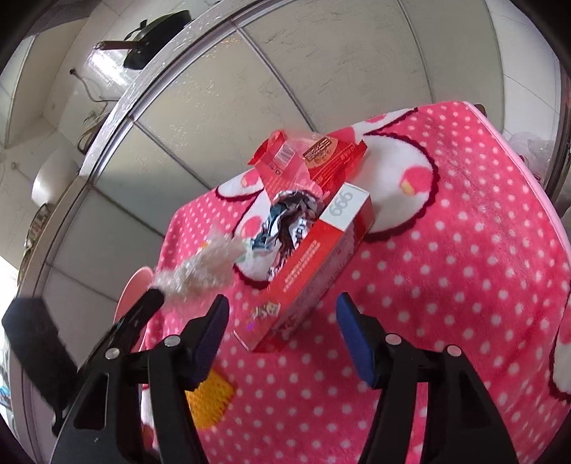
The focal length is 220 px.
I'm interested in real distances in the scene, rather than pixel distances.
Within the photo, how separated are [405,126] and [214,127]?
0.522 metres

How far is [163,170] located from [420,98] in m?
0.841

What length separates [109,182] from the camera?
2.054 feet

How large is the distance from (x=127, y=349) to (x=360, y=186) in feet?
0.785

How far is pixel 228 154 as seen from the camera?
616 millimetres

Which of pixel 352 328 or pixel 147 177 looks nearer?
pixel 352 328

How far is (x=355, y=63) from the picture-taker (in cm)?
39.2

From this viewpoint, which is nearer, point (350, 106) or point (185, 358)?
point (185, 358)

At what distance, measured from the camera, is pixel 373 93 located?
459 mm

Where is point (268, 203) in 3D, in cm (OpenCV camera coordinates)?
(-1.9, -4.6, 25.8)

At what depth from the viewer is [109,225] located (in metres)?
0.666

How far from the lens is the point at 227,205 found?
11.69 inches

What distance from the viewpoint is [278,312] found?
0.138m

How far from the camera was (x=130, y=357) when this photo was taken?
6.3 centimetres

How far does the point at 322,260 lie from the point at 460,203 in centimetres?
12.2

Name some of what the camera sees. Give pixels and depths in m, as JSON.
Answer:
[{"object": "long red box", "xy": [311, 271], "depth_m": 0.139}, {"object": "red snack bag", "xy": [314, 161], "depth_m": 0.171}]

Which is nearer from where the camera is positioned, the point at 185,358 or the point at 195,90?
the point at 185,358

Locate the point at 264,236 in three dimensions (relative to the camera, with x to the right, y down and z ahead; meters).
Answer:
(-0.015, -0.005, 0.174)
